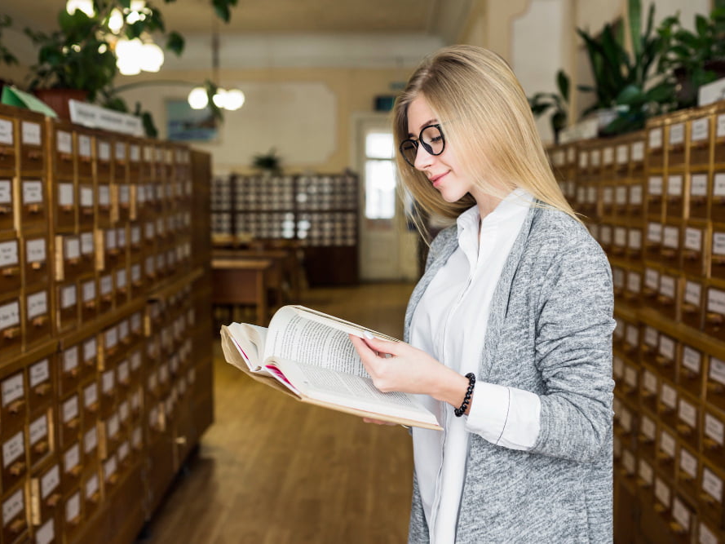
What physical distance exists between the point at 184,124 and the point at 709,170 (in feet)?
31.1

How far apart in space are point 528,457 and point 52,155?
62.3 inches

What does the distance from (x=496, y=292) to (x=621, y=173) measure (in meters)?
2.07

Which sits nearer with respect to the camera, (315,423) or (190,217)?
(190,217)

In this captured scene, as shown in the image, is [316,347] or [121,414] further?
[121,414]

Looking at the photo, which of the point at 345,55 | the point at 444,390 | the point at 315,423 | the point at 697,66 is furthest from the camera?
the point at 345,55

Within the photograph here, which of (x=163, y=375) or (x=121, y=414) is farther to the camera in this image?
(x=163, y=375)

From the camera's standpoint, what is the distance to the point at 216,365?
6.05 meters

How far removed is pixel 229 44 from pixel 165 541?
8.76 m

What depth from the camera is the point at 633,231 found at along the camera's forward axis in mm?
2824

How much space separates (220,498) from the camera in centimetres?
337

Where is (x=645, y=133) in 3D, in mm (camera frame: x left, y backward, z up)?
(-1036, -2648, 508)

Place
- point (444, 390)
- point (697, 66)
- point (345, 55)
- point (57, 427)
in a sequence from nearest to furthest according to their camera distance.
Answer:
1. point (444, 390)
2. point (57, 427)
3. point (697, 66)
4. point (345, 55)

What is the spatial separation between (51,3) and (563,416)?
28.5 ft

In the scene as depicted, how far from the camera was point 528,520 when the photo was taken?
112 centimetres

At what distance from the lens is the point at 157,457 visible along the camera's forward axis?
3151mm

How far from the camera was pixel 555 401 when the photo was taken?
3.34ft

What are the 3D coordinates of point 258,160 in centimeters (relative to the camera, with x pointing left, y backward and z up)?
(151, -1043, 163)

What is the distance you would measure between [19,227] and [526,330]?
1.37m

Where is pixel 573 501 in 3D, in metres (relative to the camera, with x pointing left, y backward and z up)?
(-0.34, -1.15, -0.36)

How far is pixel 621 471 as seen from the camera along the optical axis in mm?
2900

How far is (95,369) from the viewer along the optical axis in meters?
2.41

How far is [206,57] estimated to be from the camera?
10446mm
